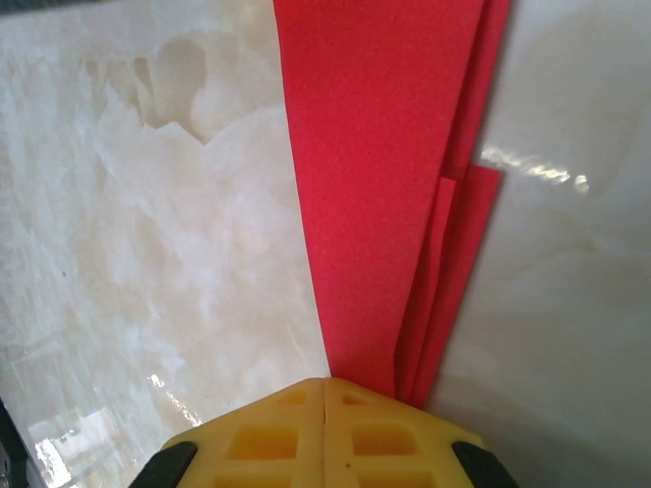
Depth of the point at 402,301 from the viewer?
75 mm
Between the point at 315,309 and the point at 402,301, what's the distance?
24 mm
Tell me the distance between the camera and the point at 115,376.
170 mm
Depth to the point at 315,309, please.
92 mm
What is the depth value of the point at 297,97?
83 mm
closer one? the point at 221,288 / the point at 341,155
the point at 341,155
